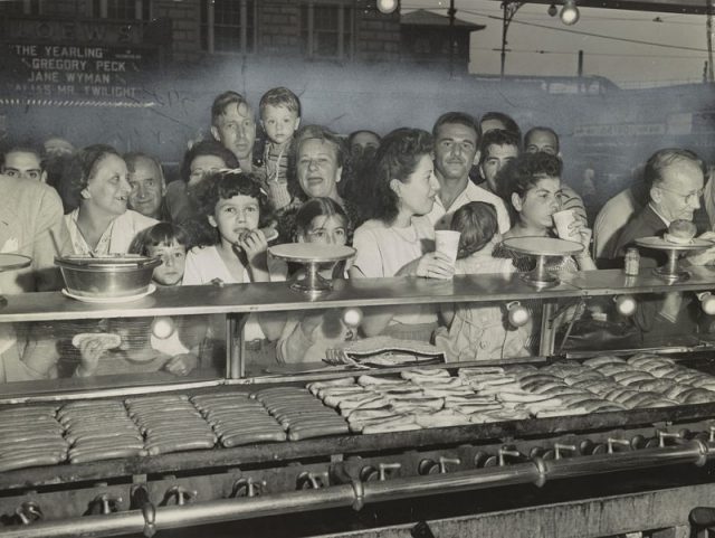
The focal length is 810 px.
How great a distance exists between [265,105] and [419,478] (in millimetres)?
3020

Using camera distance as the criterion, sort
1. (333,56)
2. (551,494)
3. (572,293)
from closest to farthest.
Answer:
(551,494) < (572,293) < (333,56)

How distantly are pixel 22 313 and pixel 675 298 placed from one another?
5008 millimetres

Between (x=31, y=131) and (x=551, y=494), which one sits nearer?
(x=551, y=494)

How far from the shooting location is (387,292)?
4.75 m

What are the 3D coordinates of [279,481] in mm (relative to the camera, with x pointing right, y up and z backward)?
(-372, -1017, -3893)

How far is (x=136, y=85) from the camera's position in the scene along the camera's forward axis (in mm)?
5355

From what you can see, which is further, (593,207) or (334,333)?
(593,207)

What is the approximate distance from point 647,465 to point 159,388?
2639mm

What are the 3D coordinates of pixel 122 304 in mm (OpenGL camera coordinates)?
(-1193, -181, -4121)

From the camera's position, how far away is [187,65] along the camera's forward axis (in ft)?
18.0

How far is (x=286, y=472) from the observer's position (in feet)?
12.8

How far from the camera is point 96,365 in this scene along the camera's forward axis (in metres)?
4.99

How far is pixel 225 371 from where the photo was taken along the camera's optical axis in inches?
184

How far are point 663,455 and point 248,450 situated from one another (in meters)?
2.16

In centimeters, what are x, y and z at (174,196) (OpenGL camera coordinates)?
(-124, 49, -554)

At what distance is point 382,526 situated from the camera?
12.4 feet

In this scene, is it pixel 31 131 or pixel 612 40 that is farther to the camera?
pixel 612 40

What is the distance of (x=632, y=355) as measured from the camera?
18.4ft

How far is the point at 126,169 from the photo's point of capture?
5.40 metres

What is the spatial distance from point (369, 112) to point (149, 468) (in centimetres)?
326

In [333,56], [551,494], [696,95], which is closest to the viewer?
[551,494]

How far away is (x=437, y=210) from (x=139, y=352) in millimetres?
2458
